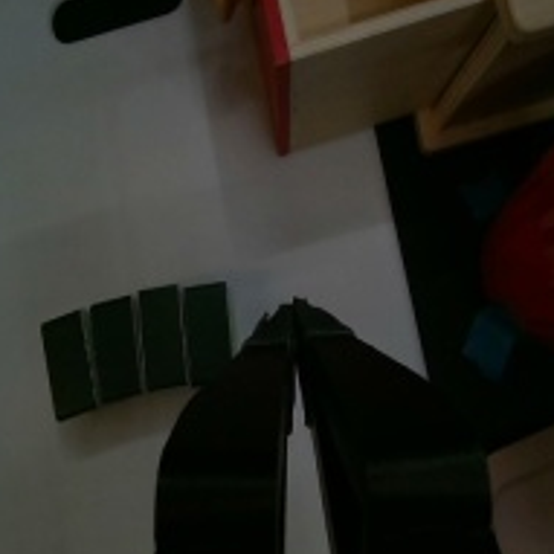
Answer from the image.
Relative to the camera, the spot at pixel (163, 129) sits at a depth of 27 centimeters.
Relative to the camera, the sushi at pixel (137, 355) sits at a depth of 22 centimeters.
Relative to the camera, the spot at pixel (358, 146) sits at a depth of 27 centimeters.
Relative to the camera, the spot at pixel (7, 198) sits at a depth of 26 centimeters.
Relative to the camera, the board at pixel (73, 160) sits at a depth of 27 centimeters.
